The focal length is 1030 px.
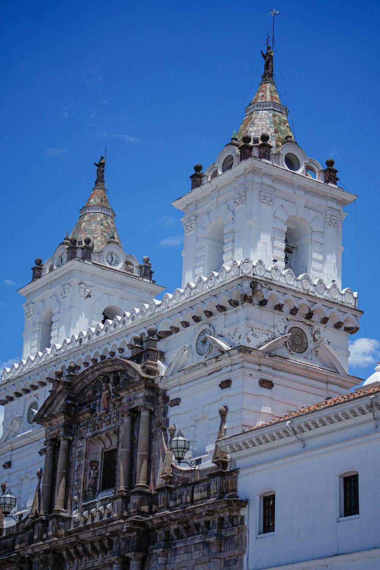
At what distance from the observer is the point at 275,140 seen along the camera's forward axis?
44.0 meters

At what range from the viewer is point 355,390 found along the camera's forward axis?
34.5 meters

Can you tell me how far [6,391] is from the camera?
5194 cm

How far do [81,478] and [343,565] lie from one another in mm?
17223

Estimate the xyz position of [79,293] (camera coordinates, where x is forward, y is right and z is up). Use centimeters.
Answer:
(5125, -549, -41)

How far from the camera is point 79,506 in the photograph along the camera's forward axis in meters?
43.2

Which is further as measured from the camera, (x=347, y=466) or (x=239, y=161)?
(x=239, y=161)

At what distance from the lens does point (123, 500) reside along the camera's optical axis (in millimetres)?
39719

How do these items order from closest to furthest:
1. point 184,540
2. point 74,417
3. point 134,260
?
point 184,540 < point 74,417 < point 134,260

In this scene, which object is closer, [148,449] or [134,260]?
[148,449]

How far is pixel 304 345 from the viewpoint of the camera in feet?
130

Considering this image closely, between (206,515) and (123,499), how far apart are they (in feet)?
18.1

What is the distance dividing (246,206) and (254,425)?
954 cm

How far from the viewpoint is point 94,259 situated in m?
52.6

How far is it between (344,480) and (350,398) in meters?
2.39

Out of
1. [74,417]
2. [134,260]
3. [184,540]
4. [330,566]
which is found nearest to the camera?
[330,566]

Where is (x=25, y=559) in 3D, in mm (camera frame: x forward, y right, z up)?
(44812, -7145, -11900)

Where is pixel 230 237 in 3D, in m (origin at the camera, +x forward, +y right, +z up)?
(41.81, 1.65, 1.91)

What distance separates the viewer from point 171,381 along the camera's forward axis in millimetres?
40531

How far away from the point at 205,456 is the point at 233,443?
9.95 ft

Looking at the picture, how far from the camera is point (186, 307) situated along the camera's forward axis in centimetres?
4109

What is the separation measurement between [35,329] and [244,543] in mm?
23159

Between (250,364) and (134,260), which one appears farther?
(134,260)
